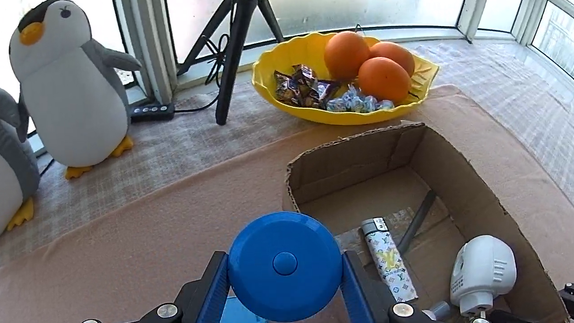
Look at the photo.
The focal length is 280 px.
In the camera view, does sliding the round blue disc at x=284, y=261 toward the patterned lighter at x=388, y=261 mean moving it left or right? right
To stop the patterned lighter at x=388, y=261 from being pushed sideways into the round blue disc at x=284, y=261, which side of the patterned lighter at x=388, y=261 should a stopper go on, left or right, as the camera sees it? left
